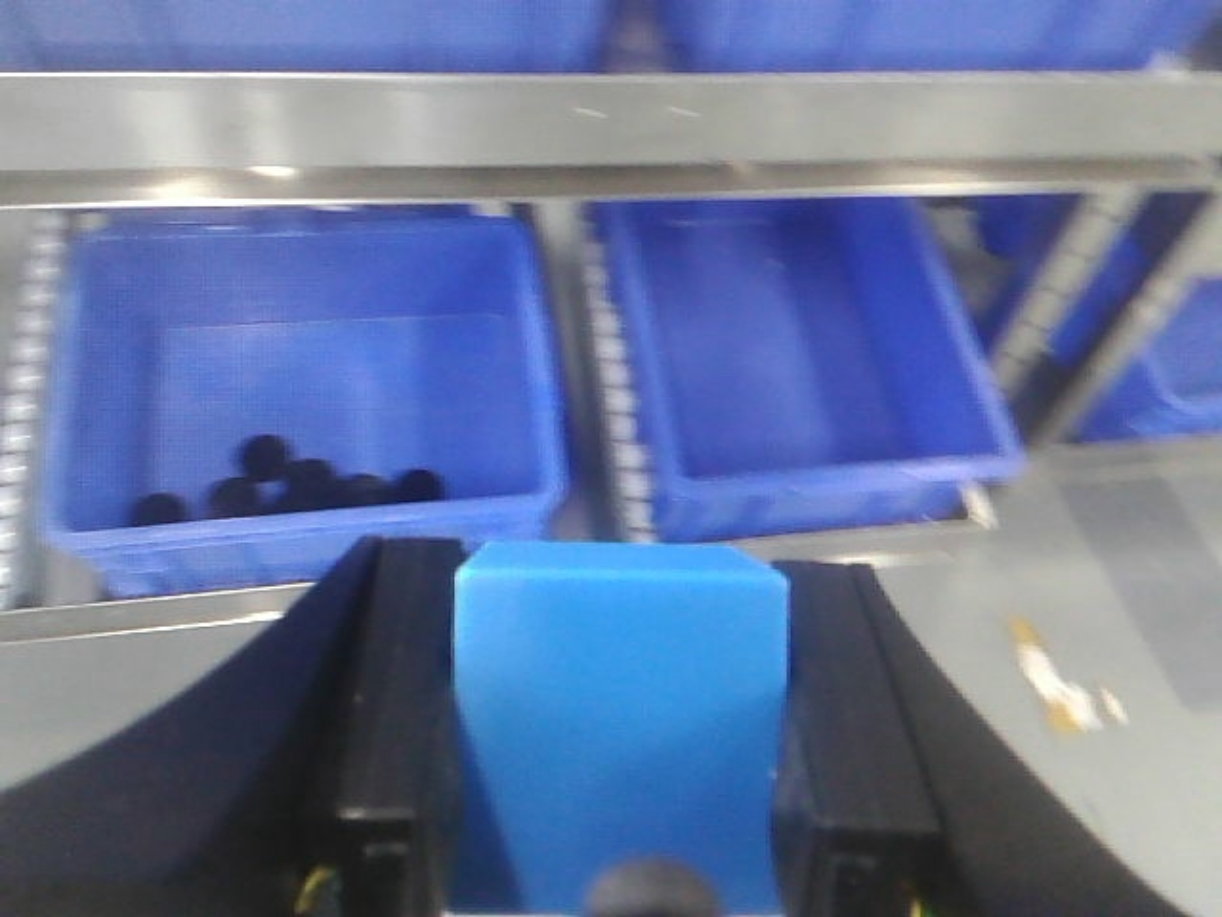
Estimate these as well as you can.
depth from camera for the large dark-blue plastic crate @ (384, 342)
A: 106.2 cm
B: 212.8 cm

A: 106.2 cm

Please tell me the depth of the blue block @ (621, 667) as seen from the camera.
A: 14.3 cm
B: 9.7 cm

B: 9.7 cm

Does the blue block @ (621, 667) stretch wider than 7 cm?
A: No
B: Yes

A: No

